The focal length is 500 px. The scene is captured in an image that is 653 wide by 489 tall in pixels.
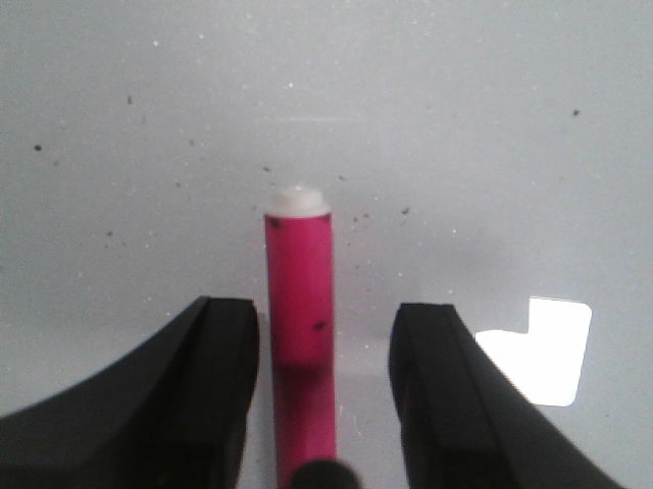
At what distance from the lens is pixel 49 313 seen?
5.11 inches

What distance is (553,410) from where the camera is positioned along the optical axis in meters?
0.131

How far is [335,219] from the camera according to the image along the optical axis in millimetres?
125

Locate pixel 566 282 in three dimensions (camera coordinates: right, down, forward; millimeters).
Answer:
(60, 15, 126)

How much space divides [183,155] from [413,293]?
68 mm

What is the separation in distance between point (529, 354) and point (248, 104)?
0.311ft

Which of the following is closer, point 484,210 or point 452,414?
point 452,414

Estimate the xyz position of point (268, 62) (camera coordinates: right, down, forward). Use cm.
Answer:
(-1.4, -3.8, 12.1)

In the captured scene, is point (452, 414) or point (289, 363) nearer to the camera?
point (452, 414)

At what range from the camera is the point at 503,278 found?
12.7 cm

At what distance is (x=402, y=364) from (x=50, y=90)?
105 mm

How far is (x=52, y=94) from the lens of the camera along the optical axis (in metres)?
0.123

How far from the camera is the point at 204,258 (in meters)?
0.127

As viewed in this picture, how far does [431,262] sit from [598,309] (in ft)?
0.144

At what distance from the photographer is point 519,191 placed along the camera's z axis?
0.124m

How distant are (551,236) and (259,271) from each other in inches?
2.89

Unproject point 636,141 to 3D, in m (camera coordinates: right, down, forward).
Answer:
(0.075, -0.020, 0.122)

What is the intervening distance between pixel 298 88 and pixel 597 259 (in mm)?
85

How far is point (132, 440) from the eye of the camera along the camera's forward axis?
0.070 m

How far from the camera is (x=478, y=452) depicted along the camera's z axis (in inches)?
2.83

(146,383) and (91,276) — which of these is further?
(91,276)
